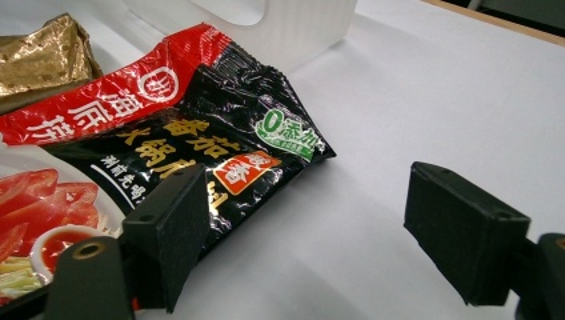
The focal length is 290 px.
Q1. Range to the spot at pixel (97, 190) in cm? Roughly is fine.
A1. 13 cm

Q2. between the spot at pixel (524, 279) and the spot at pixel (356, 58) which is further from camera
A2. The spot at pixel (356, 58)

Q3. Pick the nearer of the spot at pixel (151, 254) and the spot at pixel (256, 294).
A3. The spot at pixel (151, 254)

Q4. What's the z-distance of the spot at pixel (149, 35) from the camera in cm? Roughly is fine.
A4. 28 cm

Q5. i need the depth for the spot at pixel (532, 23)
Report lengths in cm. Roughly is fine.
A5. 129 cm

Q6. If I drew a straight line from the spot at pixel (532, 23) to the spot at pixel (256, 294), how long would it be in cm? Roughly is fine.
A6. 176 cm

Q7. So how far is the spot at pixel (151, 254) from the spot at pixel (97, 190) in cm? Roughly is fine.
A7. 8 cm

